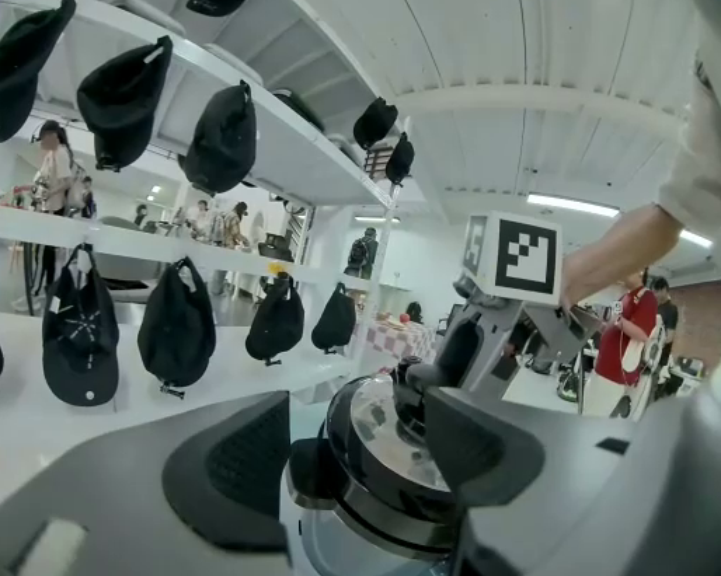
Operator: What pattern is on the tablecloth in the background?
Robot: Pink and white checks
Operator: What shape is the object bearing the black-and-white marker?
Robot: A cube
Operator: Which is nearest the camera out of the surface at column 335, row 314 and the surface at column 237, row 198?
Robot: surface at column 335, row 314
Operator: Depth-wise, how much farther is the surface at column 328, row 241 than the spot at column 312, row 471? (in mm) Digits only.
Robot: 1191
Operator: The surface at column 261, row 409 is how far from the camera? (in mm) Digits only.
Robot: 67
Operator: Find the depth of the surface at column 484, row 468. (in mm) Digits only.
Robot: 48
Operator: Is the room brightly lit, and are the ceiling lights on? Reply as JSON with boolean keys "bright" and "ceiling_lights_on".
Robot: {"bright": true, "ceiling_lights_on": true}
